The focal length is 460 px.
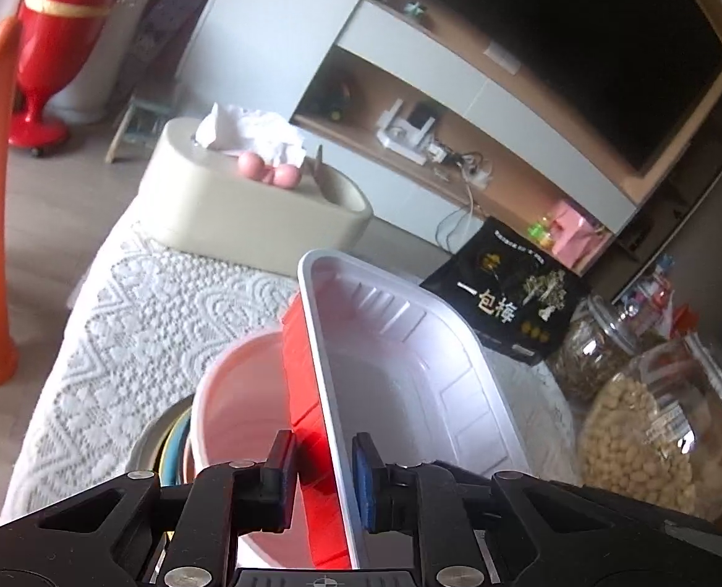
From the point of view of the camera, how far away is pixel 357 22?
1.395 meters

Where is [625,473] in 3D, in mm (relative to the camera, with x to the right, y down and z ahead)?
(337, 215, 479)

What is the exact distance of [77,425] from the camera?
0.839ft

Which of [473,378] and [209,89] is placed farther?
[209,89]

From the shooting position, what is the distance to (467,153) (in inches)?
83.54

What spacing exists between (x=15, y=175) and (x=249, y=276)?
0.969 m

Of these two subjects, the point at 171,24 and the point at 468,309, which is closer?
the point at 468,309

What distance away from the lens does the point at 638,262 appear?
245.1cm

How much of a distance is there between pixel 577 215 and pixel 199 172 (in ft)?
7.181

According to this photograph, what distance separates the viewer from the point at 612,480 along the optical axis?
49.5cm

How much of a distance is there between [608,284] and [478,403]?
2.756m

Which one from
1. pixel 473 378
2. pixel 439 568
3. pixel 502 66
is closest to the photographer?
pixel 439 568

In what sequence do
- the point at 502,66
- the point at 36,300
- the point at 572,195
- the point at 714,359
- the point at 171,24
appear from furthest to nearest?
the point at 572,195 > the point at 502,66 > the point at 171,24 > the point at 36,300 > the point at 714,359

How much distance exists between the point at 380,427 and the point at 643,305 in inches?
123.99

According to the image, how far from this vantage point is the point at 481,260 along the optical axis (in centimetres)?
59.5

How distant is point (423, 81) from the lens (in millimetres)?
1576

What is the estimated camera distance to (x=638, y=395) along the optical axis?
1.737ft

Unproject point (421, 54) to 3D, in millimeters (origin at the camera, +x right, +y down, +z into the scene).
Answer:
(231, -865, 1503)

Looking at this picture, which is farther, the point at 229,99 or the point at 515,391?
the point at 229,99

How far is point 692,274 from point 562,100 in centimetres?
174.1

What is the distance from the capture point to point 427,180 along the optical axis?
1.892 m

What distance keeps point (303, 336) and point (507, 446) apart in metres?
0.107

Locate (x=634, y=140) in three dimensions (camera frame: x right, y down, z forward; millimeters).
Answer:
(1388, -794, 1951)
